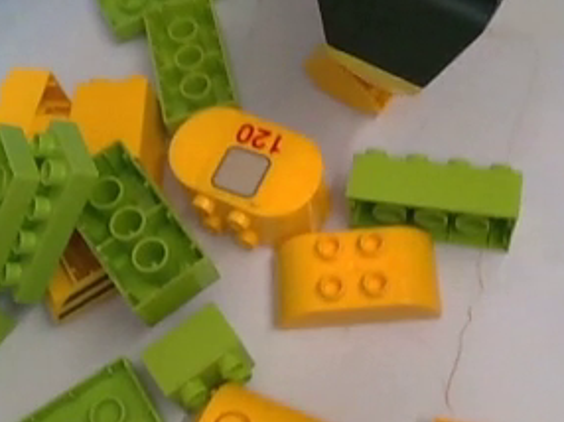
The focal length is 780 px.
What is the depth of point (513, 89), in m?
0.338
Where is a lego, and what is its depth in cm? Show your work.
Pixel: (184, 253)
Edge pixels: (96, 260), (170, 207)
Size in the image = sqrt((170 - 96)**2 + (260 - 207)**2) = 91 px
Actual size ~ 3.3 cm
Depth = focal length * actual size / size in the image = 780 * 3.3 / 91 = 28.3 cm
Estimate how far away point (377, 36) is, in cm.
24.8
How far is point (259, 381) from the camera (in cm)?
29.3
